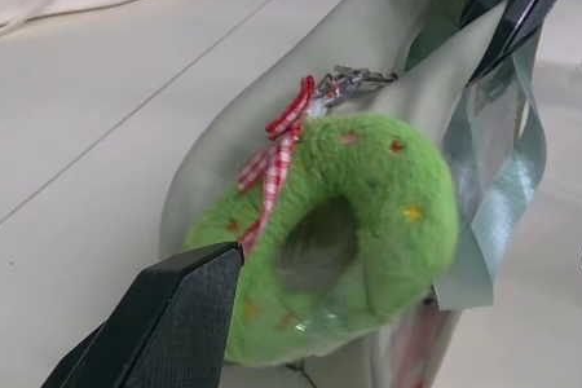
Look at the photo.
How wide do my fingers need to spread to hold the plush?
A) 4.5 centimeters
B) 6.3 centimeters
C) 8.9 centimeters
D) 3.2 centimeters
A
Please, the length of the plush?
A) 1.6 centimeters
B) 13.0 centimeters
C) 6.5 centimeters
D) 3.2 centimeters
C
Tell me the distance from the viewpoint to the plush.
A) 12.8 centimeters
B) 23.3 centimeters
A
